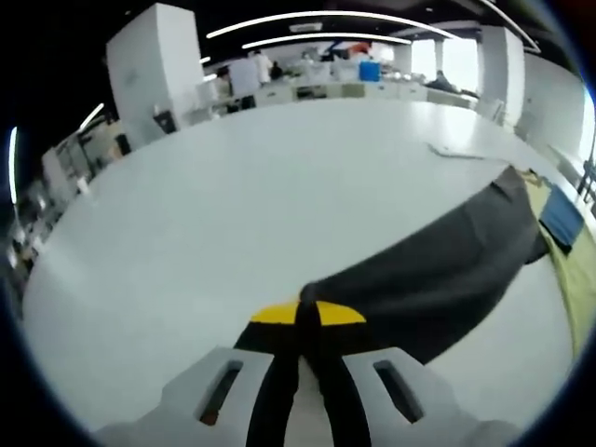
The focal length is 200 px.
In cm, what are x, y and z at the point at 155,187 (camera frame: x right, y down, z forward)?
(-30.8, -6.7, 31.6)

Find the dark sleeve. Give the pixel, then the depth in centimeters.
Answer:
(447, 270), 12.2 centimeters

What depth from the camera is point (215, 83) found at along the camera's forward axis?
152.7 centimetres

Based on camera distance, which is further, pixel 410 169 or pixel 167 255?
pixel 410 169

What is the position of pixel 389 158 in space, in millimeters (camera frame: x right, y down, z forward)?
(125, -91, 265)

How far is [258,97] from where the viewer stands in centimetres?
165.0

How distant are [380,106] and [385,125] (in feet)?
0.792

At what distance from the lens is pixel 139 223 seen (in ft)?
0.753

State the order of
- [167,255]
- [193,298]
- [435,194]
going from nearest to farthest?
[193,298]
[167,255]
[435,194]

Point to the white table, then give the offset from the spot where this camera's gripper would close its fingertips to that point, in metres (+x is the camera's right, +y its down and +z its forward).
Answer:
(233, 213), offset (-0.078, -0.058, 0.087)

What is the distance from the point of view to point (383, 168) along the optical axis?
24.6 centimetres

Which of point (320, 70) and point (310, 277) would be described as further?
point (320, 70)

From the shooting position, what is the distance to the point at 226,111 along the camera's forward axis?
84.76 inches

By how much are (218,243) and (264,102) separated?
195.4cm

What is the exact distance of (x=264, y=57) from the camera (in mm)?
2802

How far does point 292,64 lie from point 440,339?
6453 millimetres

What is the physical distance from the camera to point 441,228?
154mm

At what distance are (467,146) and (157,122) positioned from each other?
7.532ft

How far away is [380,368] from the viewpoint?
54 millimetres
